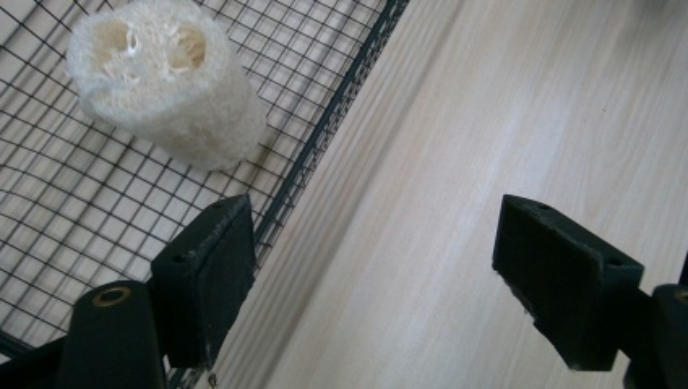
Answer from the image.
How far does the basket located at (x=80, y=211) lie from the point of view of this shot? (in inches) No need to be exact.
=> 8 inches
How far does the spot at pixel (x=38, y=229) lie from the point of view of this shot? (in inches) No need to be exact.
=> 8 inches
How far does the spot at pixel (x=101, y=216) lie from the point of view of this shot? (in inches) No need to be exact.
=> 8 inches
